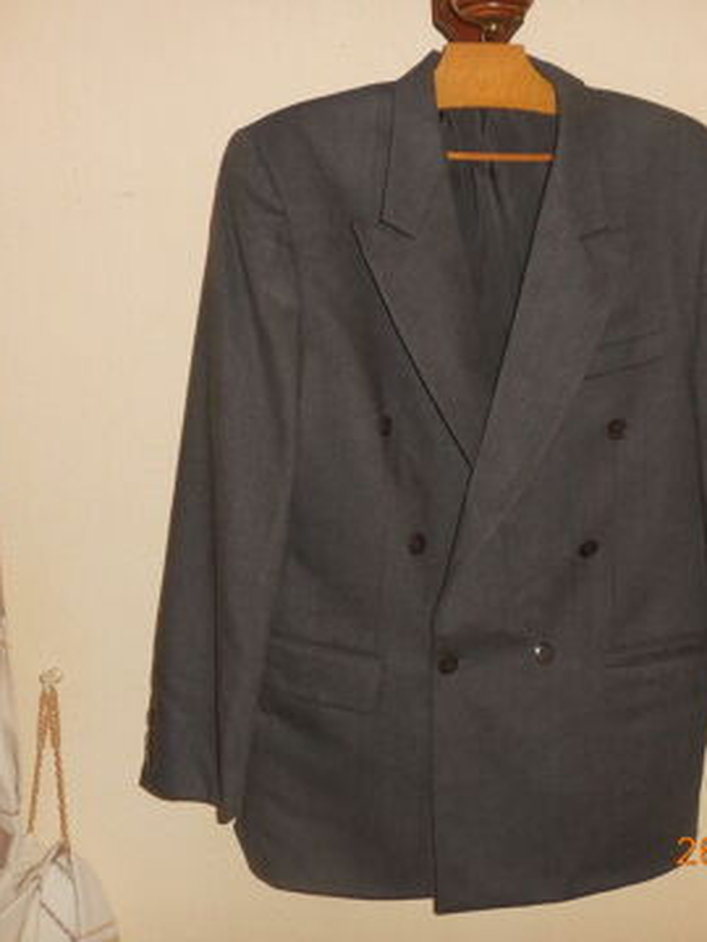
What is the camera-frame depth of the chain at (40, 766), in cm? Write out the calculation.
Opposite edges: (49, 669), (59, 846)
Actual size parallel to the image plane ~ 19.0 cm
Size in the image = sqrt((59 - 49)**2 + (846 - 669)**2) = 177 px
Focal length ~ 910 px
Depth = focal length * actual size / size in the image = 910 * 19.0 / 177 = 97.7 cm
